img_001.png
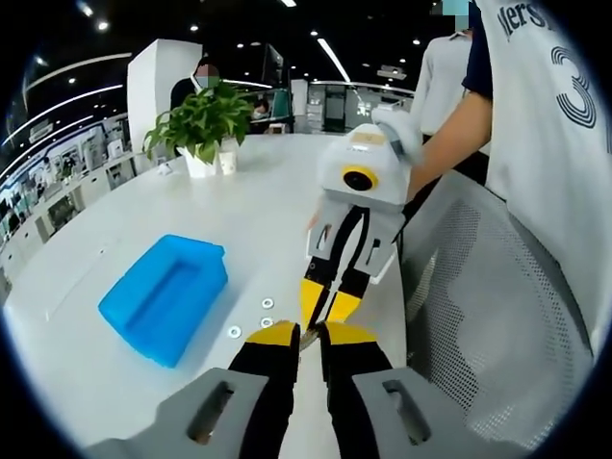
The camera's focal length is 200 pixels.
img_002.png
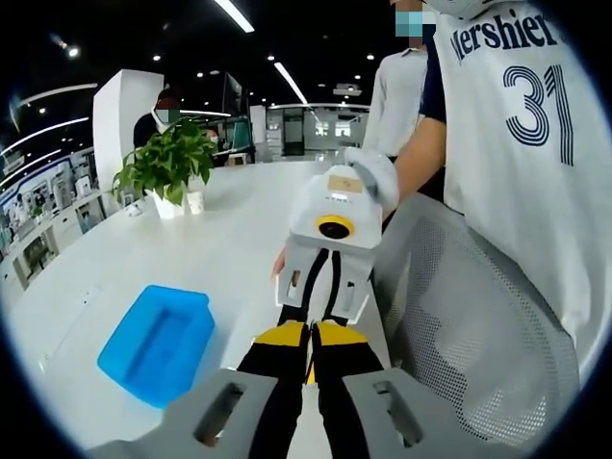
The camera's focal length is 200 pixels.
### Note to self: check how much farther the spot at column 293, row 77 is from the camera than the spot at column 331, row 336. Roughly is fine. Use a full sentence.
The additional distance from the camera to the spot at column 293, row 77, beyond the spot at column 331, row 336, is 3.68 metres.

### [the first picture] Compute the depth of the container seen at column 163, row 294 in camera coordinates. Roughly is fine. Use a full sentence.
Seen from the camera, the container seen at column 163, row 294 lies at a depth of 0.22 metres.

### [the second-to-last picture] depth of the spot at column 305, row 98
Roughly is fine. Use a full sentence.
Relative to the camera, the spot at column 305, row 98 sits at a depth of 4.94 metres.

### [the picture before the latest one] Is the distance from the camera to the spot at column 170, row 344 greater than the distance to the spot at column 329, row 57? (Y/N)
N

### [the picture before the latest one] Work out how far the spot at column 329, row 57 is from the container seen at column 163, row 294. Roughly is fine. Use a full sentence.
Taking depth into account, the spot at column 329, row 57 and the container seen at column 163, row 294 are 5.33 metres apart.

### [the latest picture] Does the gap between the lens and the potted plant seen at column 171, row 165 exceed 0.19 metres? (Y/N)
Y

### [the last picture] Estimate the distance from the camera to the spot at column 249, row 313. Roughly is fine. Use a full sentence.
The spot at column 249, row 313 appears at a camera distance of 0.27 metres.

